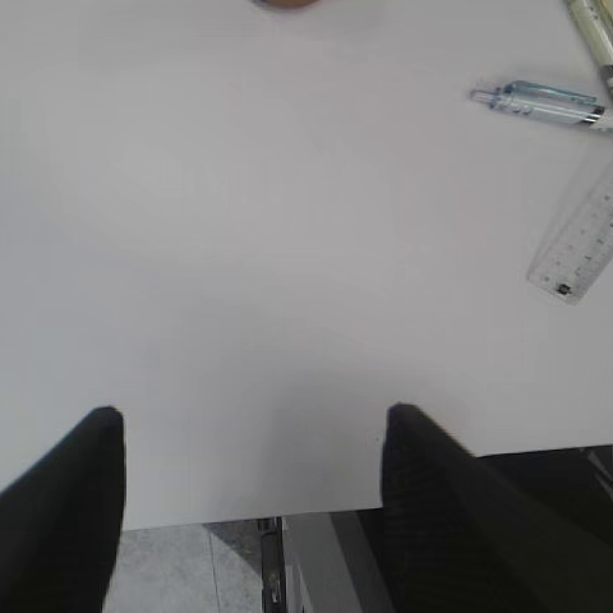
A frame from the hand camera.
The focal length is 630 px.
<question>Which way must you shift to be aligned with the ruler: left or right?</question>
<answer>right</answer>
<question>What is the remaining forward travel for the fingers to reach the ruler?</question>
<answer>21.9 centimeters</answer>
